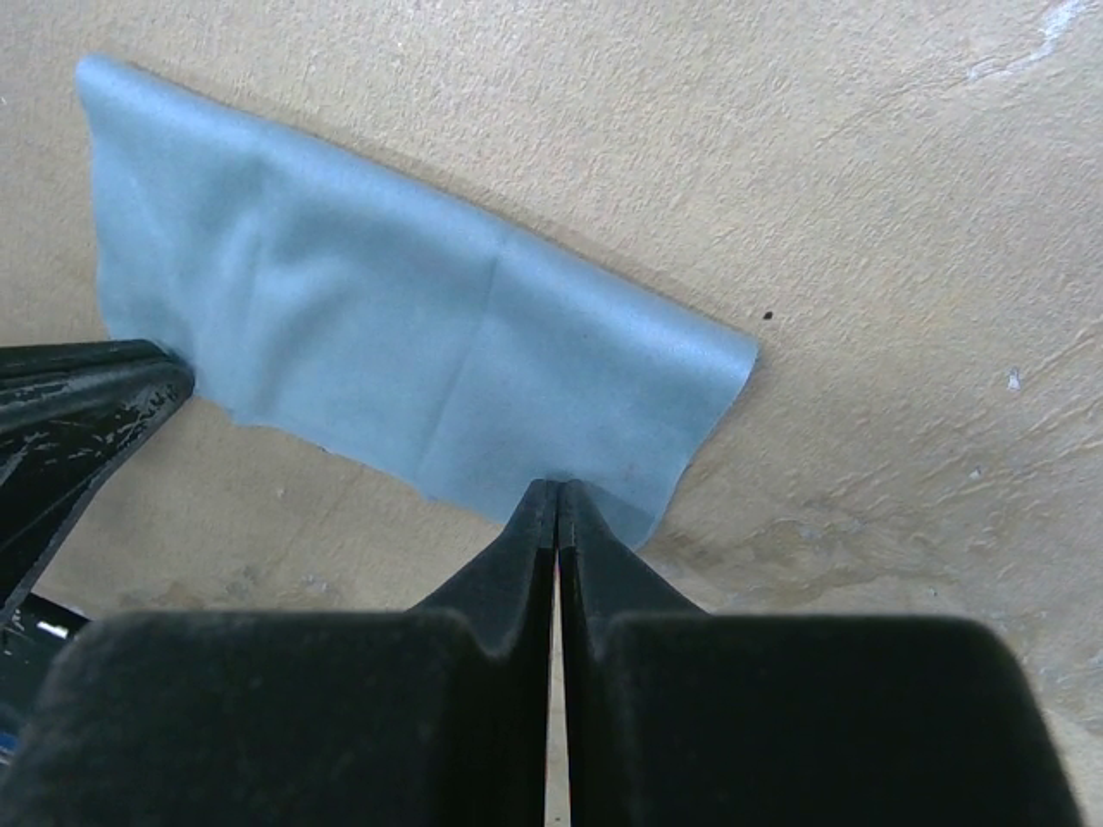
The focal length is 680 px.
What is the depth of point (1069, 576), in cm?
13.9
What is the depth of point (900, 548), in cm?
14.4
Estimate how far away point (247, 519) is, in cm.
17.4
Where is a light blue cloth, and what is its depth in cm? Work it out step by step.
Position in the image: (357, 310)
Endpoints: (96, 205), (693, 453)
Apparent span = √((693 - 96)² + (453 - 205)²) = 646 px
True span ≈ 13.9 cm
Distance from the camera = focal length · true span / apparent span = 680 · 13.9 / 646 = 14.6 cm
